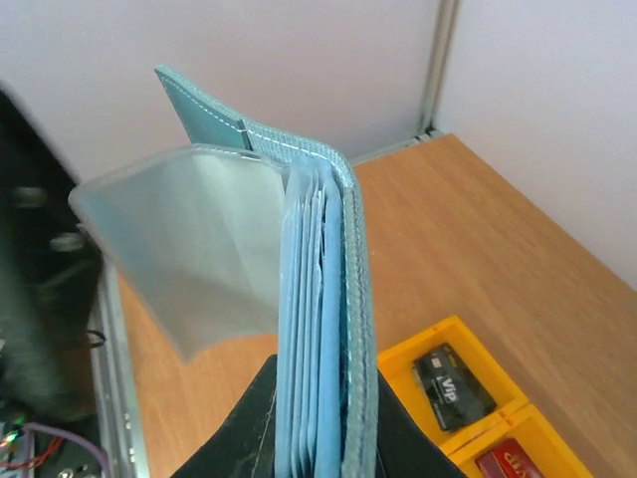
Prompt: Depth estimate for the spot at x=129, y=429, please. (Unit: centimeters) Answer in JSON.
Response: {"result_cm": 48.2}

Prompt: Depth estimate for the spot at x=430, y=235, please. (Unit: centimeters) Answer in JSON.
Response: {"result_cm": 65.5}

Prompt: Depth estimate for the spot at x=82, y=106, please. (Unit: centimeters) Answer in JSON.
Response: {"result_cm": 54.9}

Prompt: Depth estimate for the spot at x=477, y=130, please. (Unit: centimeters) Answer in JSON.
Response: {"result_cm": 75.4}

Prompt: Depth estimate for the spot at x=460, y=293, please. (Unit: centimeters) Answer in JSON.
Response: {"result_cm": 58.2}

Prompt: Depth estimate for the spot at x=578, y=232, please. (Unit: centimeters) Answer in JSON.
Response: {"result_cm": 62.4}

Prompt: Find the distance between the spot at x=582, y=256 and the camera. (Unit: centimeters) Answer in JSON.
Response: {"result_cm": 61.3}

